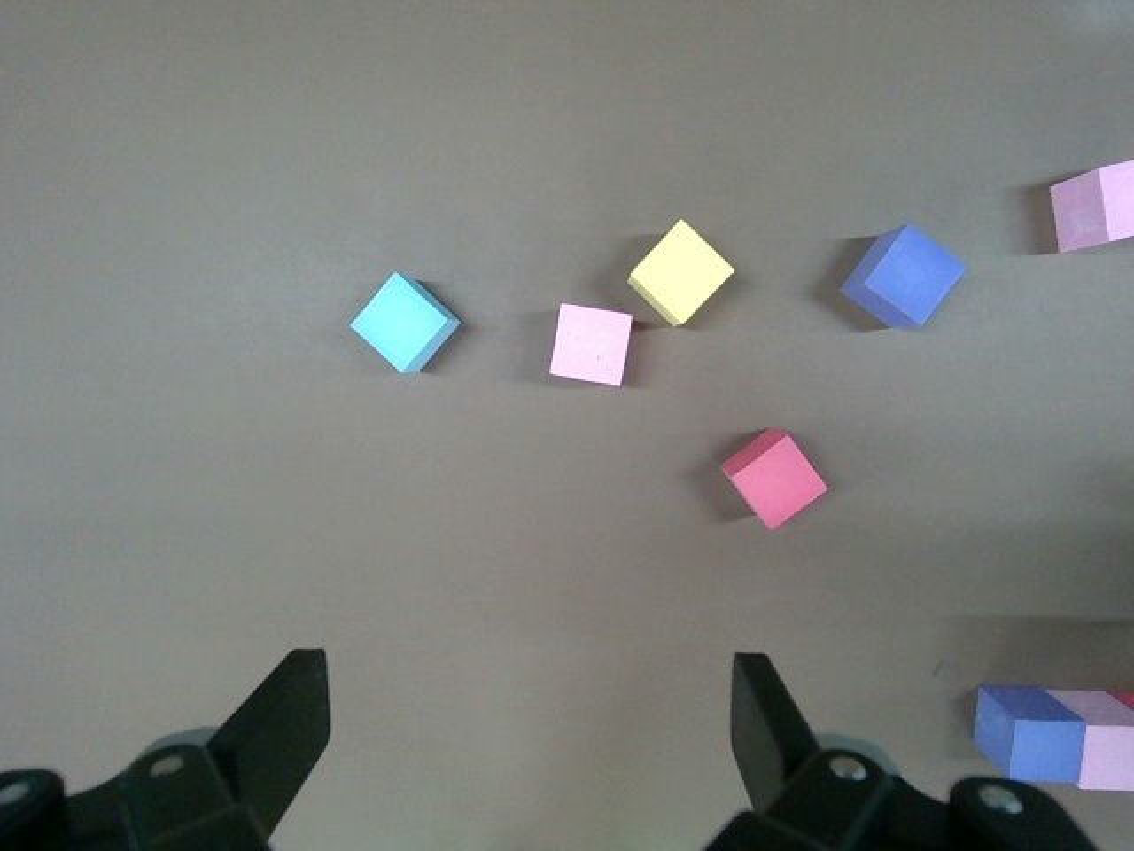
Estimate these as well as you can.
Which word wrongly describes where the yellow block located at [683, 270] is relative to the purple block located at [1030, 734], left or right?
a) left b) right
b) right
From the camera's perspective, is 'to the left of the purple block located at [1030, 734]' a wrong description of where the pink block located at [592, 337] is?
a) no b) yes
a) no
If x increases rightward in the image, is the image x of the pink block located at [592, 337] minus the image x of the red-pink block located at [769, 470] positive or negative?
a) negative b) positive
a) negative
